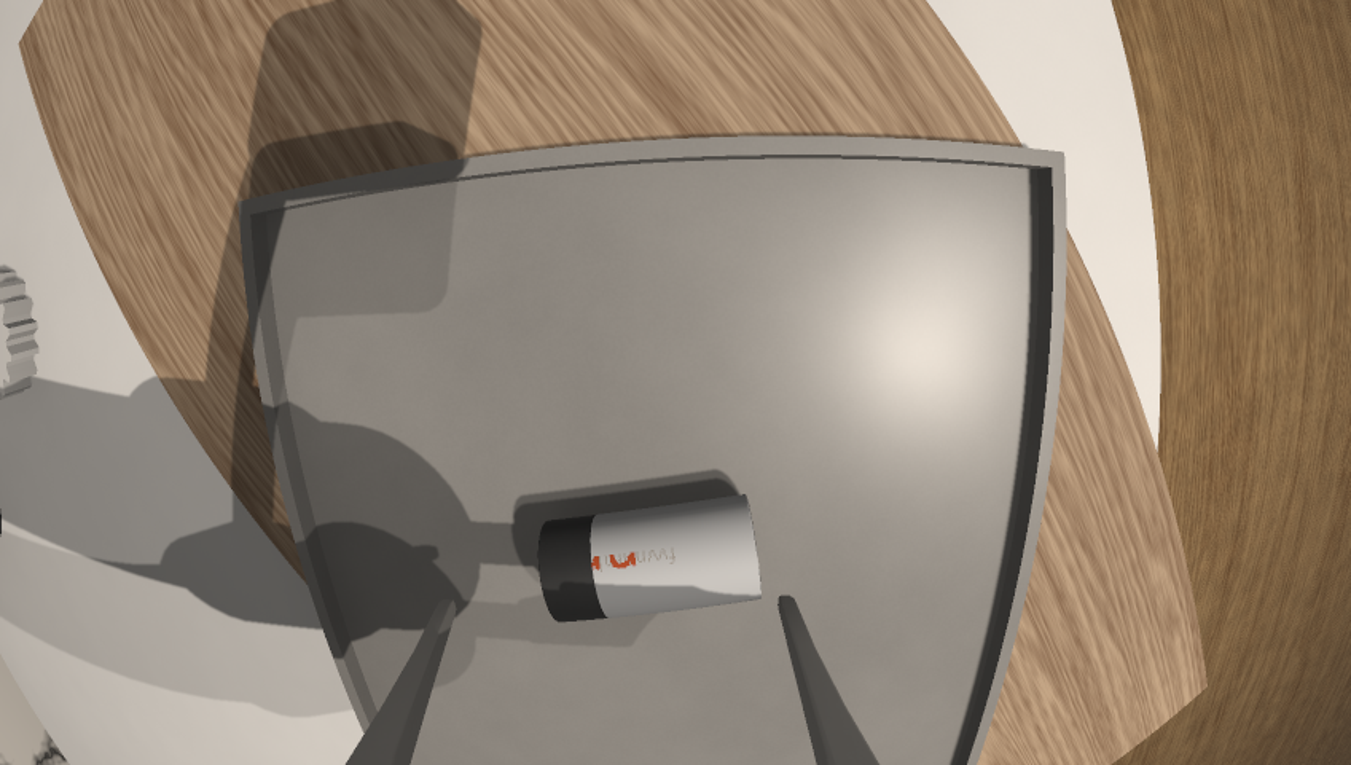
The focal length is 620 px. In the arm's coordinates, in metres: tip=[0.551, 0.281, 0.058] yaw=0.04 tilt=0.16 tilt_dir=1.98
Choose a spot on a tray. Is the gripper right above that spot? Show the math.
Tray: at (660, 383)
Going straight down, the gripper lands at: (614, 606)
Gap right in the picture ≈ 0.011 m
Gap up in the picture ≈ 0.048 m
Picture right, in the arm's axes = (cos(yaw), sin(yaw)) = (cos(0.04), sin(0.04)) = (0.999, 0.040)
Picture up, in the arm's axes = (-sin(yaw), cos(yaw)) = (-0.040, 0.999)
Move = gap right × picture right + gap up × picture up = 0.011 × (0.999, 0.040) + 0.048 × (-0.040, 0.999) = (0.009, 0.048) m
New position = tip + move = (0.551, 0.281) + (0.009, 0.048) = (0.560, 0.329) m
Distance to move = √(0.009² + 0.048²) = 0.049 m
Lined up (within 0.02 m)? 0.049 ≥ 0.02, so no
